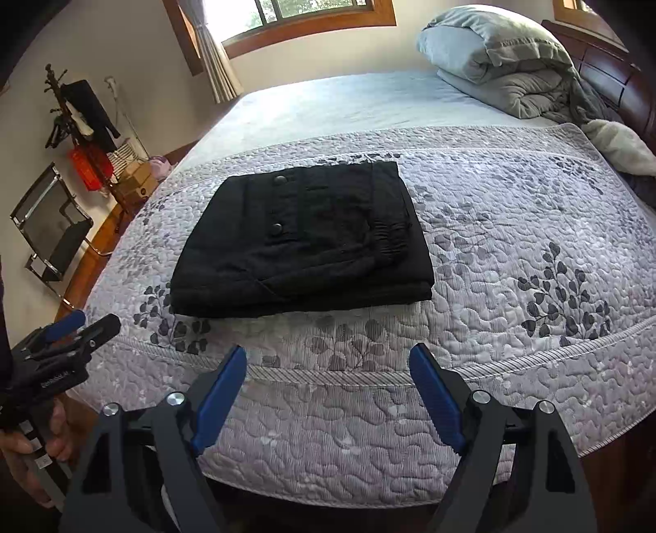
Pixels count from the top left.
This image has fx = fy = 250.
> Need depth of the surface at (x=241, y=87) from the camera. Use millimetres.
around 1530 mm
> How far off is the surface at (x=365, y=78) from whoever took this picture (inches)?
around 40.5 in
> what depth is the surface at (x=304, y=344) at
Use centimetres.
around 29.5 cm
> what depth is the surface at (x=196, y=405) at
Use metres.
around 0.073 m
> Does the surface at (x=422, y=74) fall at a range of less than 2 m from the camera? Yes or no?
yes
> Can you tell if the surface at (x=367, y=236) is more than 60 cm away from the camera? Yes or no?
no
